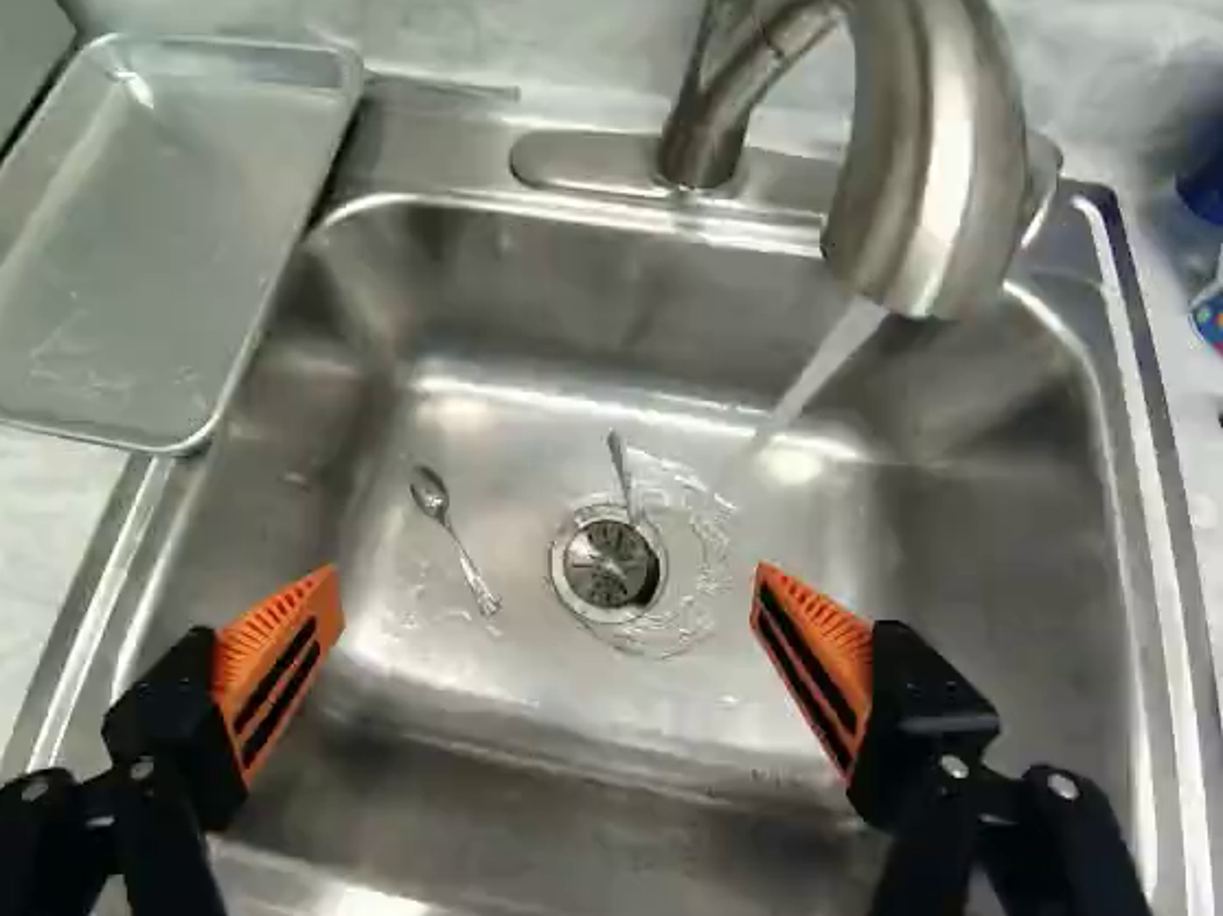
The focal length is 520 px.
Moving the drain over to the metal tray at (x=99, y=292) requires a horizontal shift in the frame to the left.
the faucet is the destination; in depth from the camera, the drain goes closer
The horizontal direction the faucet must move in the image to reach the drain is left.
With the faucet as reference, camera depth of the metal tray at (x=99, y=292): farther.
